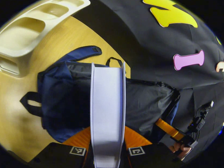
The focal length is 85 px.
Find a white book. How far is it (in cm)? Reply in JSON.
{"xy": [107, 105], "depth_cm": 9.8}
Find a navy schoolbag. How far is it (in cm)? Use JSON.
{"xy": [61, 100], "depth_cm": 20.8}
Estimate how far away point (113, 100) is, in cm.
9.9
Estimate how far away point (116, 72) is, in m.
0.10
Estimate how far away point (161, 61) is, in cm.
42.9
